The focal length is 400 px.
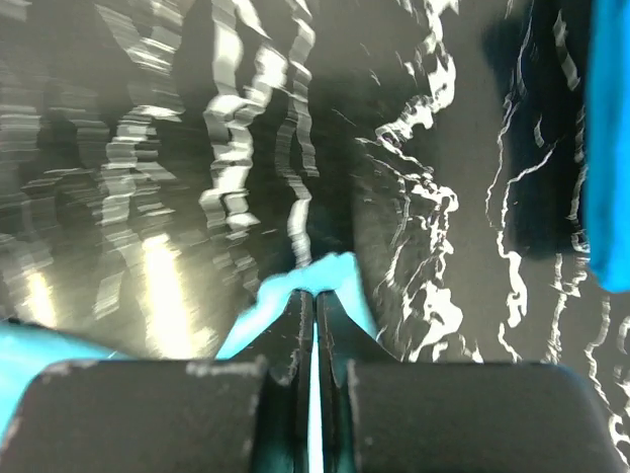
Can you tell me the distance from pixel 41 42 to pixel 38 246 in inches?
4.88

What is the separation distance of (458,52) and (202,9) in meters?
0.157

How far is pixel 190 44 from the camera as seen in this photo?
0.782 feet

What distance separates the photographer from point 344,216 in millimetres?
257

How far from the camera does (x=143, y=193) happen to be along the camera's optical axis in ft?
0.823

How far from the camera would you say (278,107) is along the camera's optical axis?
0.246m

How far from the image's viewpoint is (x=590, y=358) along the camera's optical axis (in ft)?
0.910

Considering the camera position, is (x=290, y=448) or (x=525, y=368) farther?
(x=290, y=448)

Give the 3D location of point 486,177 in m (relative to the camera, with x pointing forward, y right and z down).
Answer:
(0.256, 0.112, -0.038)

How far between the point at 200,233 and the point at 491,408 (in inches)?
9.51

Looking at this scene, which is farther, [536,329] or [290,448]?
[536,329]

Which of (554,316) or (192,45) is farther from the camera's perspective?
(554,316)

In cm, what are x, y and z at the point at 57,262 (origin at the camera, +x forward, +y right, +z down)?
(25.6, -16.7, 1.7)

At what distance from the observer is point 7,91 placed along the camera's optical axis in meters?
0.239

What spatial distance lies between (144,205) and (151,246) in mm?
27

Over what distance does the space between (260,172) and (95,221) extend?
0.360 feet

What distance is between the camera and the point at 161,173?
0.818ft

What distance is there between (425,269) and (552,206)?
0.310ft

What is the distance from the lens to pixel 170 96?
0.243 meters

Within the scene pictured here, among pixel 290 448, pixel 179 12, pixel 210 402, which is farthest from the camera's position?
pixel 179 12

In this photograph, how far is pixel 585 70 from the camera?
246 mm

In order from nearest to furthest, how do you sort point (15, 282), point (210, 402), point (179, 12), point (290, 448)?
point (210, 402) → point (290, 448) → point (179, 12) → point (15, 282)

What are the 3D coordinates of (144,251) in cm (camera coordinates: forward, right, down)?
(25.6, -11.1, 1.0)
